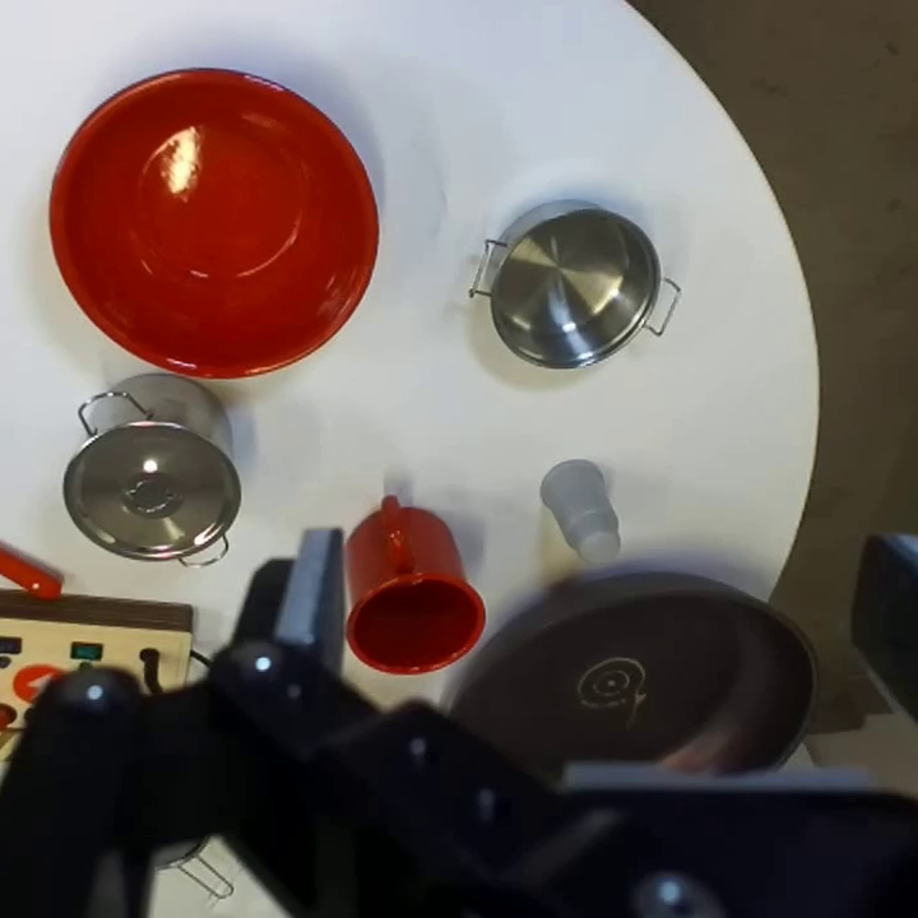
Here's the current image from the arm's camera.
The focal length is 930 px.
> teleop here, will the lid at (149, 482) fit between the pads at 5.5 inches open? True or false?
true
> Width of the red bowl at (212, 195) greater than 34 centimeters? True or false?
false
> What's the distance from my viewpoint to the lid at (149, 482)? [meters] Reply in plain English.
Along the camera's viewing axis, the lid at (149, 482) is 0.54 meters out.
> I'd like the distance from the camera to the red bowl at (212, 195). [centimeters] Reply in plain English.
Looking through the camera, the red bowl at (212, 195) is about 51 centimeters away.
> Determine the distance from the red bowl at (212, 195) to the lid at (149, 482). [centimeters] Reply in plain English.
The red bowl at (212, 195) and the lid at (149, 482) are 17 centimeters apart.
